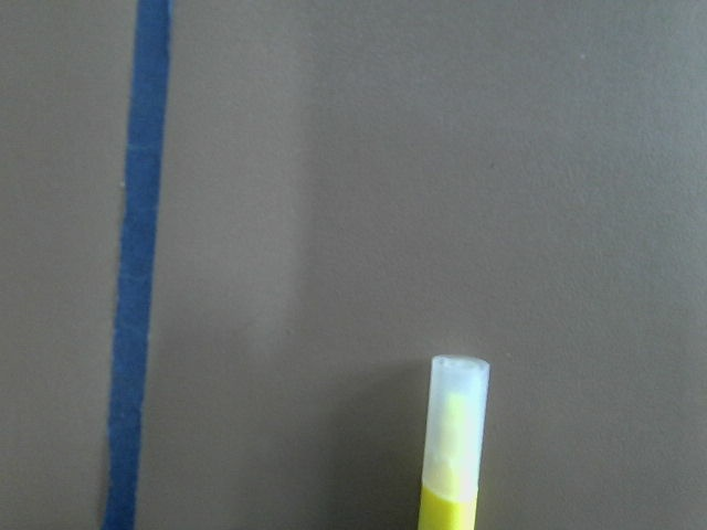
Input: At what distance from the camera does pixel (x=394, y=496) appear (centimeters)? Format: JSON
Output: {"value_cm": 15.1}
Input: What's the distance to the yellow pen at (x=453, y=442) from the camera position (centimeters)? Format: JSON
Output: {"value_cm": 13.9}
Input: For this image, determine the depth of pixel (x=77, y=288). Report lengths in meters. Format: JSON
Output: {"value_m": 0.145}
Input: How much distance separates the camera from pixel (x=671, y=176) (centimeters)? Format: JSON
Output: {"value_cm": 14.3}
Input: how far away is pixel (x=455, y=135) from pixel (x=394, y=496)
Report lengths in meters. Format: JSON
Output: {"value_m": 0.106}
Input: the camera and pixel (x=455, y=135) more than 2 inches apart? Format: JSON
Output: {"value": true}
